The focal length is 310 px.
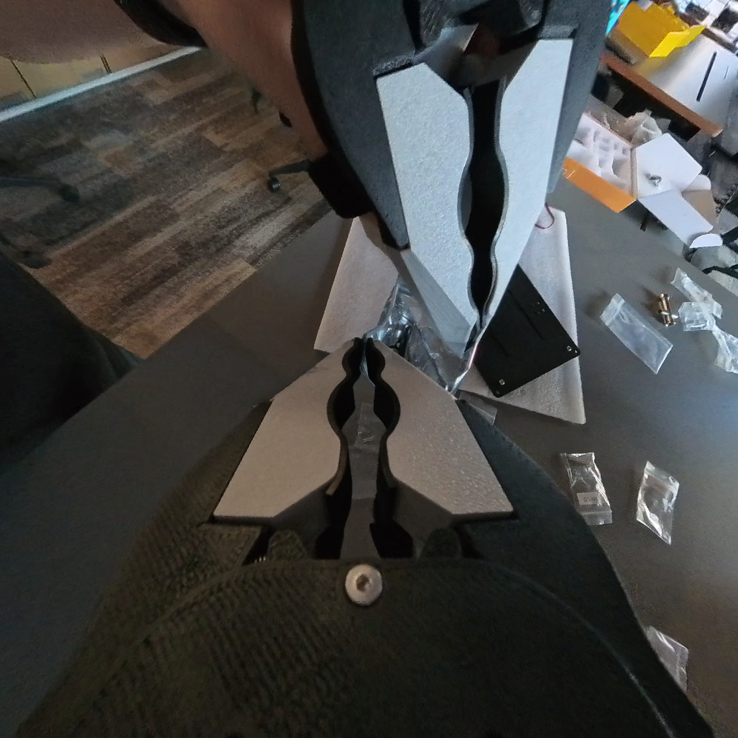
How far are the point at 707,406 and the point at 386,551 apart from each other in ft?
1.370

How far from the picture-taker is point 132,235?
4.727ft

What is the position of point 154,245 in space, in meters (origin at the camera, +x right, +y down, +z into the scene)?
(-1.000, -0.577, 1.445)

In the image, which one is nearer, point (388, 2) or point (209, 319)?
point (388, 2)

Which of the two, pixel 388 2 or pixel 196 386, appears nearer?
pixel 388 2

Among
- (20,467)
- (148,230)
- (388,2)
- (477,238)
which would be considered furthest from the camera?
(148,230)

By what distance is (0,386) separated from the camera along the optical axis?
0.630 ft

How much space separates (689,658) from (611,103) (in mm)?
2729

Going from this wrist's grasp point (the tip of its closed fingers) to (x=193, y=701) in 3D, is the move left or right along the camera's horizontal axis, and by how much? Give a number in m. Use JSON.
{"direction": "left", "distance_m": 0.021}

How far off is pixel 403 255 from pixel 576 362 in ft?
1.064

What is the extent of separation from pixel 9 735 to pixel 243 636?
0.829 ft

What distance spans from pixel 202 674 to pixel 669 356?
20.61 inches

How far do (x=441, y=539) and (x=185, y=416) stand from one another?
234 millimetres

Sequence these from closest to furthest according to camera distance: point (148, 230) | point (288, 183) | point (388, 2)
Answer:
1. point (388, 2)
2. point (148, 230)
3. point (288, 183)

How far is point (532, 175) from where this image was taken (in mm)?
102

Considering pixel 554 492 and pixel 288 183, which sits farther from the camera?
pixel 288 183

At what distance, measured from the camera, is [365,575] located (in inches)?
2.06

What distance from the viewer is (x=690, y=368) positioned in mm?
382

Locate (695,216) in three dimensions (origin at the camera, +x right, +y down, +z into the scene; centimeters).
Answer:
(107.0, -50.0, 101.6)

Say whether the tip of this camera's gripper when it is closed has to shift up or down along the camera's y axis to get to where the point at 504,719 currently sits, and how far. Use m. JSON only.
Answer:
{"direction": "down", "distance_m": 0.056}

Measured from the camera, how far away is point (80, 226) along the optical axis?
140.2 cm

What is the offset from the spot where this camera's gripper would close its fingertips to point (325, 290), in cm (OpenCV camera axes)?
(-4.2, -6.4, 15.3)

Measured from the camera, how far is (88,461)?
212 millimetres

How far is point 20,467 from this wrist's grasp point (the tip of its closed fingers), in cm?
24.3

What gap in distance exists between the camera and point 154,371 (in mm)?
243

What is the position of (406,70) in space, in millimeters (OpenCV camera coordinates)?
(9, -71, 74)

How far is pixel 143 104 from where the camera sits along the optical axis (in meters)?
1.766
